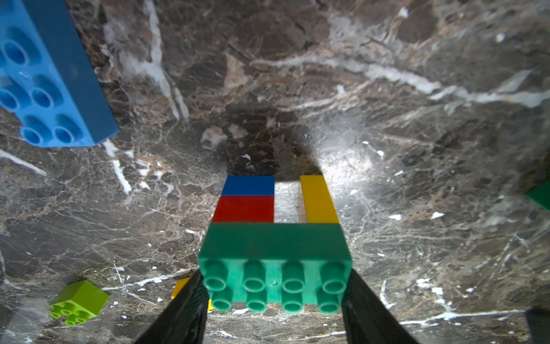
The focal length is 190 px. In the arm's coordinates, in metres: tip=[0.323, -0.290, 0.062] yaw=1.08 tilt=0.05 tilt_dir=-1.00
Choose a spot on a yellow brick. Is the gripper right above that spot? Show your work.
Yellow brick: at (318, 201)
Where the gripper would land: (270, 276)
Error right in the image ≈ 0.025 m
Error up in the image ≈ 0.025 m
Image right, in the arm's axes = (cos(yaw), sin(yaw)) = (cos(1.08), sin(1.08)) = (0.471, 0.882)
Image up, in the arm's axes = (-sin(yaw), cos(yaw)) = (-0.882, 0.471)
Move = error right × image right + error up × image up = 0.025 × (0.471, 0.882) + 0.025 × (-0.882, 0.471) = (-0.010, 0.034) m
Target = tip + move = (0.323, -0.290) + (-0.010, 0.034) = (0.313, -0.256) m
Length of the move = √((-0.010)² + 0.034²) = 0.035 m
Lined up (within 0.02 m)? 0.035 ≥ 0.02, so no
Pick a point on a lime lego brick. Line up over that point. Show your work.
Lime lego brick: at (79, 302)
Where the gripper would land: (270, 276)
Error right in the image ≈ -0.186 m
Error up in the image ≈ -0.105 m
Image right, in the arm's axes = (cos(yaw), sin(yaw)) = (cos(1.08), sin(1.08)) = (0.471, 0.882)
Image up, in the arm's axes = (-sin(yaw), cos(yaw)) = (-0.882, 0.471)
Move = error right × image right + error up × image up = -0.186 × (0.471, 0.882) + (-0.105) × (-0.882, 0.471) = (0.005, -0.214) m
Target = tip + move = (0.323, -0.290) + (0.005, -0.214) = (0.328, -0.504) m
Length of the move = √(0.005² + (-0.214)²) = 0.214 m
Already lined up (within 0.02 m)? 0.214 ≥ 0.02, so no
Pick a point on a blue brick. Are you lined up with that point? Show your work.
Blue brick: at (256, 185)
Where the gripper would land: (270, 276)
Error right in the image ≈ -0.009 m
Error up in the image ≈ 0.026 m
Image right, in the arm's axes = (cos(yaw), sin(yaw)) = (cos(1.08), sin(1.08)) = (0.471, 0.882)
Image up, in the arm's axes = (-sin(yaw), cos(yaw)) = (-0.882, 0.471)
Move = error right × image right + error up × image up = -0.009 × (0.471, 0.882) + 0.026 × (-0.882, 0.471) = (-0.027, 0.004) m
Target = tip + move = (0.323, -0.290) + (-0.027, 0.004) = (0.296, -0.286) m
Length of the move = √((-0.027)² + 0.004²) = 0.027 m
Lined up (within 0.02 m)? 0.027 ≥ 0.02, so no
